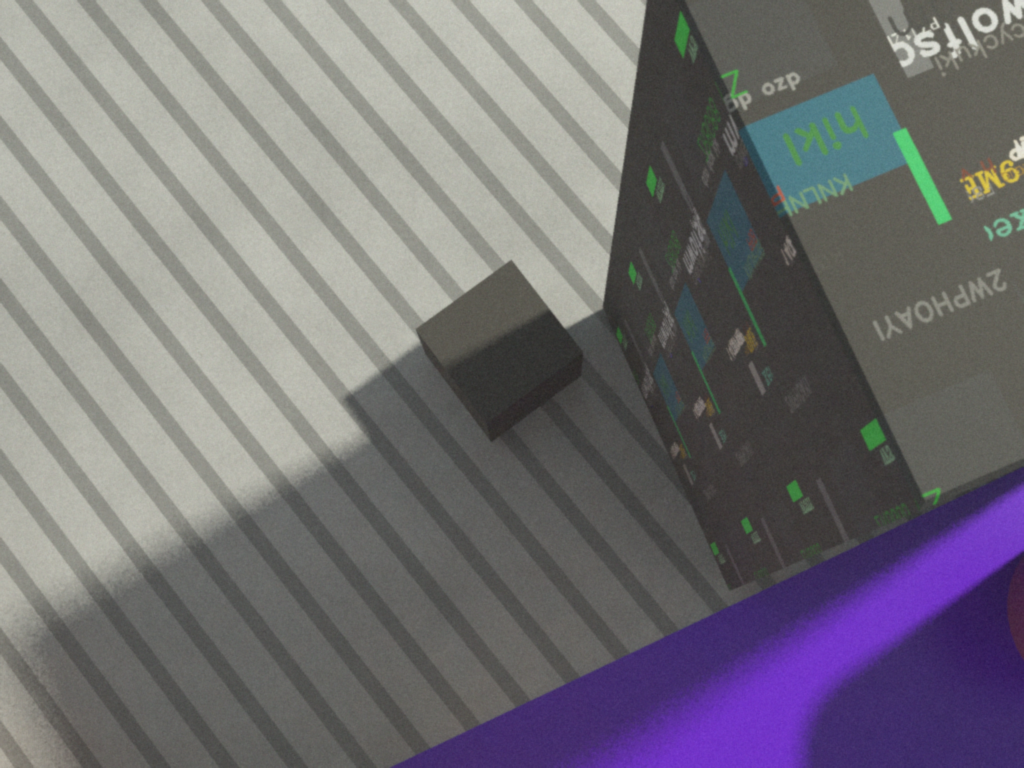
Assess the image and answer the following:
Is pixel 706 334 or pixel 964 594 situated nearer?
pixel 706 334

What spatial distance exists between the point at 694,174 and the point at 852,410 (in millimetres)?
45

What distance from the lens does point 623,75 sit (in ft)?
1.147

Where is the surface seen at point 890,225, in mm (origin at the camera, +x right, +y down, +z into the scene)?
(43, -18, 162)

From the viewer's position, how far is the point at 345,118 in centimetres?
34.9

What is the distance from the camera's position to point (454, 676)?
0.323 metres

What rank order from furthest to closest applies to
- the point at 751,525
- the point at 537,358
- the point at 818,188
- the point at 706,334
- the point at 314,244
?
the point at 314,244, the point at 537,358, the point at 751,525, the point at 706,334, the point at 818,188

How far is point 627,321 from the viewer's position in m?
0.308

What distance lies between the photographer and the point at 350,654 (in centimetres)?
32.4

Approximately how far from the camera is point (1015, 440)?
0.515ft

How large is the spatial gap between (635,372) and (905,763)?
0.106m

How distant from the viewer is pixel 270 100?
1.151ft

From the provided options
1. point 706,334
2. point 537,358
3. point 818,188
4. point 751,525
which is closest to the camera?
point 818,188

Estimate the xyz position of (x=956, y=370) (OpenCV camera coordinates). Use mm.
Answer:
(49, -2, 159)

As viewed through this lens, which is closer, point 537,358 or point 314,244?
point 537,358

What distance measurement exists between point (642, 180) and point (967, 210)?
0.077 metres

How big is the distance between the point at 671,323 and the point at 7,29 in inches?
7.86

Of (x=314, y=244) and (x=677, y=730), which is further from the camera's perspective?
(x=314, y=244)

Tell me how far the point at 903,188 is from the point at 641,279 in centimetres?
10.9

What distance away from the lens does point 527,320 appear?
1.021 feet

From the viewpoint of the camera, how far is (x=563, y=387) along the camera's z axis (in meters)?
0.333

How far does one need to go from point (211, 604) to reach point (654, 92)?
0.595 ft

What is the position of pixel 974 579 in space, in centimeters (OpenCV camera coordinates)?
(10.5, 4.4, 32.3)
